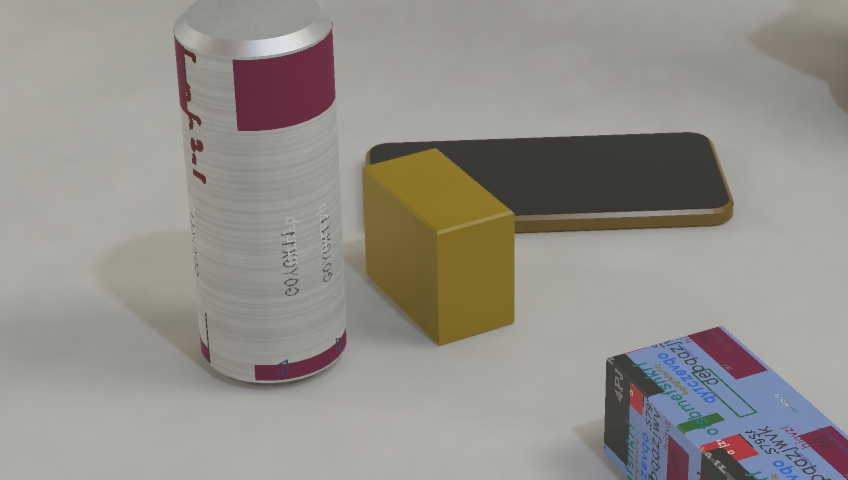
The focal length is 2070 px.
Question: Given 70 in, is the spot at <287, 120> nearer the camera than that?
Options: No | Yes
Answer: Yes

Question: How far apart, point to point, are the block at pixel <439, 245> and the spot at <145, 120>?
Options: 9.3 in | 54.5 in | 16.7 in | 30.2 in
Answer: 9.3 in

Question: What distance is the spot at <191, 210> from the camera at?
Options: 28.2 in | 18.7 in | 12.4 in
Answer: 28.2 in

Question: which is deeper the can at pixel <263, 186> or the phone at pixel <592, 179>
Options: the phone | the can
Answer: the phone

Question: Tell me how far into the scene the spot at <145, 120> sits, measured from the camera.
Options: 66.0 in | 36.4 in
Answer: 36.4 in

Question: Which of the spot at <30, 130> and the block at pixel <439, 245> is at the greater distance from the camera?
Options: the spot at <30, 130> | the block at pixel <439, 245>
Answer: the spot at <30, 130>

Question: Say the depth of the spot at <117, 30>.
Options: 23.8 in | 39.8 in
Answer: 39.8 in

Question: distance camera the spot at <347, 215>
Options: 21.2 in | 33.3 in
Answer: 33.3 in

